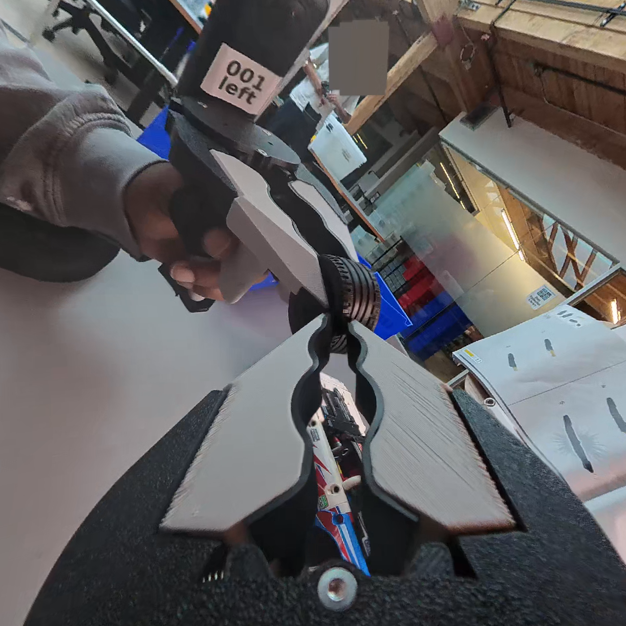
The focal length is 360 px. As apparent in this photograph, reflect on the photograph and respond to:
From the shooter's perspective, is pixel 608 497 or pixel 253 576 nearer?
pixel 253 576

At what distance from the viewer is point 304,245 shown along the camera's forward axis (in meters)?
0.166

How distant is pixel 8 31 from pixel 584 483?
319.6 centimetres

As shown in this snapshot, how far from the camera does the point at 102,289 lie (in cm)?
31.8

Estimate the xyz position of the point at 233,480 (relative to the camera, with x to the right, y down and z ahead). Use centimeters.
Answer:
(-1.6, 3.4, 6.9)

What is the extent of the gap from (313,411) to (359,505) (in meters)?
0.204

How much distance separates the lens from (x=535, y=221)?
4.546 m

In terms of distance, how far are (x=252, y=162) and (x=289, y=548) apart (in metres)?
0.200

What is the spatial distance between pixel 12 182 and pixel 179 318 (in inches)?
6.14

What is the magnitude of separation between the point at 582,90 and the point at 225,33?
18.624ft

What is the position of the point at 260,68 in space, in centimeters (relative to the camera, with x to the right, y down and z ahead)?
(-2.8, -13.5, 22.9)

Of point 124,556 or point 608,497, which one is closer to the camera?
point 124,556

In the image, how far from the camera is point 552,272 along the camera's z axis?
4.100 metres

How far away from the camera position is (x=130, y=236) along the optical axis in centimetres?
25.4

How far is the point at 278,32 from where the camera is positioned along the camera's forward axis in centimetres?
21.4

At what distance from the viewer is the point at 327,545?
250 mm

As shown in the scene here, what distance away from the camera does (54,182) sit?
0.822 ft

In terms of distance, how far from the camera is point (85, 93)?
25.8 cm

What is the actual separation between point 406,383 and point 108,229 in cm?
23.8

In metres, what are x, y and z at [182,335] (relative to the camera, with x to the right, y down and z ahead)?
(-0.120, 0.026, 0.350)
